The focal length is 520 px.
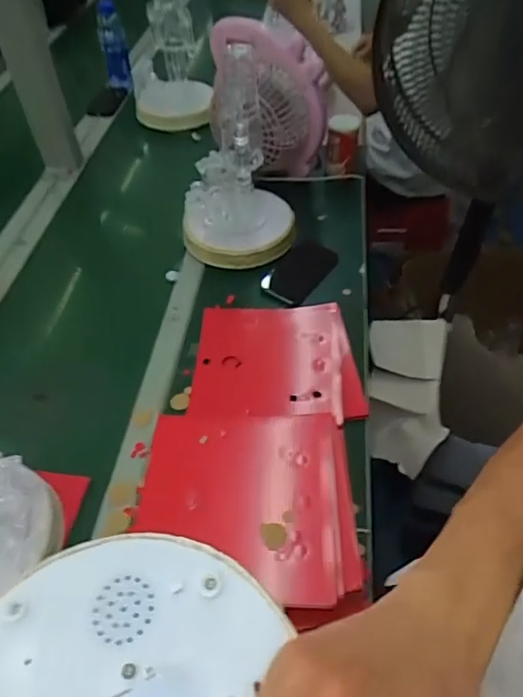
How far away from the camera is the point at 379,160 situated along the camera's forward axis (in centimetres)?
140.0

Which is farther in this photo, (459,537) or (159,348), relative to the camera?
(159,348)

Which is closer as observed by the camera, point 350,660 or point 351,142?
point 350,660

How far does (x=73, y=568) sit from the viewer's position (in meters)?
0.298

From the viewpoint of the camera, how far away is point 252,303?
906 millimetres

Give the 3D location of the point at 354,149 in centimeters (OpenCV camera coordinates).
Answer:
(19.4, -41.7, 109.0)

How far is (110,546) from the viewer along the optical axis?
0.301 m

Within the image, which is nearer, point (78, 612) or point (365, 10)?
point (78, 612)

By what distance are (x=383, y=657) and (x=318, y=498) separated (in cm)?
40.7

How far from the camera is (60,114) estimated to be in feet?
3.843

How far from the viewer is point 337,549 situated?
578 millimetres

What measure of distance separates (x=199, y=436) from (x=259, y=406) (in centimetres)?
11.4

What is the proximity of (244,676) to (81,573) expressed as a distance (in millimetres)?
109

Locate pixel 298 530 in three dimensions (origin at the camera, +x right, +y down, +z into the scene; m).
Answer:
(0.041, 0.204, 0.584)

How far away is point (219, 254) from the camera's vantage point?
3.133ft

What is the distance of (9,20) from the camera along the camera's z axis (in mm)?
942

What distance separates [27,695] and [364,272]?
79.2cm

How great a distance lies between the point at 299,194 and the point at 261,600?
1.002m

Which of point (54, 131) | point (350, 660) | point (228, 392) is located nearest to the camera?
point (350, 660)

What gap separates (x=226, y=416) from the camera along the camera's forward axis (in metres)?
0.707

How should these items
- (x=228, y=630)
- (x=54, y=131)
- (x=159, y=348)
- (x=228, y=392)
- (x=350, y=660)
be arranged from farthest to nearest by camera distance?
1. (x=54, y=131)
2. (x=159, y=348)
3. (x=228, y=392)
4. (x=228, y=630)
5. (x=350, y=660)

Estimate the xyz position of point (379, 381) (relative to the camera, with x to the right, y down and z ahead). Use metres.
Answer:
(0.209, 0.059, 0.926)

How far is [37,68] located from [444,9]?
32.87 inches
